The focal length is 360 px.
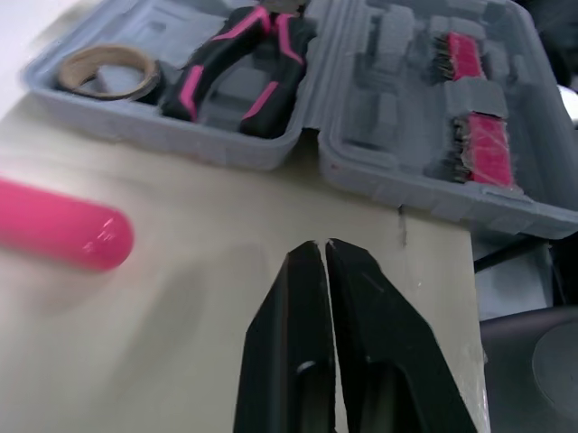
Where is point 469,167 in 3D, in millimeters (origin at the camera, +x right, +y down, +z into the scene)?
(79, -22, 156)

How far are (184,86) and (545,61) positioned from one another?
0.694 ft

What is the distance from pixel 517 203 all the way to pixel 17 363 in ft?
0.59

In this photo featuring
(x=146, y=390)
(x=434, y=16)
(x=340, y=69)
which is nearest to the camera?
(x=146, y=390)

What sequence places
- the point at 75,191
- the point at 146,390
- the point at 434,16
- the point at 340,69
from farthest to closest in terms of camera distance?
1. the point at 434,16
2. the point at 340,69
3. the point at 75,191
4. the point at 146,390

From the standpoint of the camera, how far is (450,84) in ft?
0.63

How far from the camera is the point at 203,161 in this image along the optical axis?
0.14m

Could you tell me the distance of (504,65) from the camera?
8.21 inches

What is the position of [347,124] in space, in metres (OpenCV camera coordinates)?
(0.026, -0.042, 0.162)

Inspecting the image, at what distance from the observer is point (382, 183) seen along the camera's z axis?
0.473ft

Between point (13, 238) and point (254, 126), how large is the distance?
91 millimetres

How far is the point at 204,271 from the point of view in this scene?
0.12 m

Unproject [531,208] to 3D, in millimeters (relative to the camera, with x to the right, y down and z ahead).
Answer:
(97, -3, 142)

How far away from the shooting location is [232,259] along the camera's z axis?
126 mm

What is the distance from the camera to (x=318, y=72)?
0.17 m

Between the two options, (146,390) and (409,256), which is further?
(409,256)

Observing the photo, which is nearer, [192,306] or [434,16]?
[192,306]

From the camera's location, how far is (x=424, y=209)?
0.491 ft

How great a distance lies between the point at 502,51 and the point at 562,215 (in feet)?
0.42

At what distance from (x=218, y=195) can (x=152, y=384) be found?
0.224 feet

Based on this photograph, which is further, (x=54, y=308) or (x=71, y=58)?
(x=71, y=58)

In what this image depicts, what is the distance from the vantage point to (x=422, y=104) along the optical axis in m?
0.19

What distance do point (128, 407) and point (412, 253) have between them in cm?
10.8
